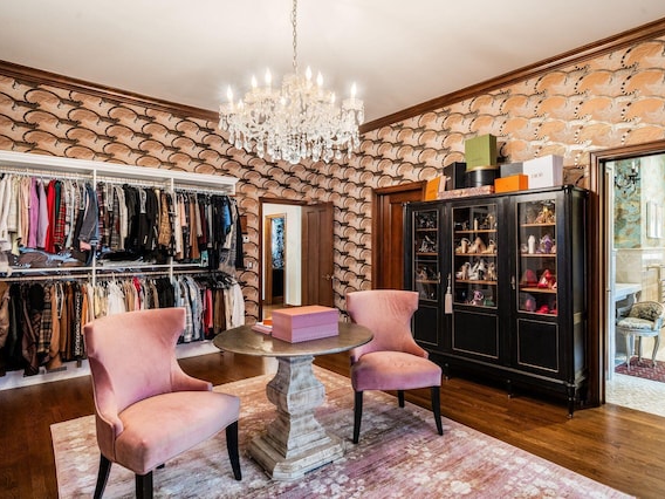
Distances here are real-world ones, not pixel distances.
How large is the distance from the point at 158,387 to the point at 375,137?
405cm

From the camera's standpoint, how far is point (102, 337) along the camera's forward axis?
200 centimetres

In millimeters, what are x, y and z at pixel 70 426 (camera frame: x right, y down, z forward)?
(-1871, 1271, 2907)

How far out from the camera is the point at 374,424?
2814 mm

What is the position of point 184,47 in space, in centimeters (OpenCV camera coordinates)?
(-125, -171, 339)

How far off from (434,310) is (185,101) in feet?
12.2

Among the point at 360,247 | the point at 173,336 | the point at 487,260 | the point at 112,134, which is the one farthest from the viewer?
the point at 360,247

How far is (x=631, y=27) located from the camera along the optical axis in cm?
292

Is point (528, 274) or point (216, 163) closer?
point (528, 274)

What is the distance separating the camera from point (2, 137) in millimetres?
3911

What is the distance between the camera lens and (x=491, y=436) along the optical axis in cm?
262

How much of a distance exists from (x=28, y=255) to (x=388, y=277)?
3.81 metres

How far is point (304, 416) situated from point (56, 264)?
3172mm

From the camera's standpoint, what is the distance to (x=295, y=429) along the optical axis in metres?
2.36

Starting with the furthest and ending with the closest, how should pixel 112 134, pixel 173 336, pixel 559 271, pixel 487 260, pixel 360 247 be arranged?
pixel 360 247, pixel 112 134, pixel 487 260, pixel 559 271, pixel 173 336

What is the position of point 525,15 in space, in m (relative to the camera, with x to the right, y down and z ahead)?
(1.41, -1.71, 2.83)

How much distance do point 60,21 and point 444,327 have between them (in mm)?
4065

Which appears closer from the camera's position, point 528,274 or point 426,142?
point 528,274

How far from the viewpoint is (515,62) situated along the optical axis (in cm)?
354

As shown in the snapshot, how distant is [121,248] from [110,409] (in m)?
2.52

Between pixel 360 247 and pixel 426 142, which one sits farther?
pixel 360 247

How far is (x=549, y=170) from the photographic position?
3111 mm

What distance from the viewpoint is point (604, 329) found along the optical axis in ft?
10.5
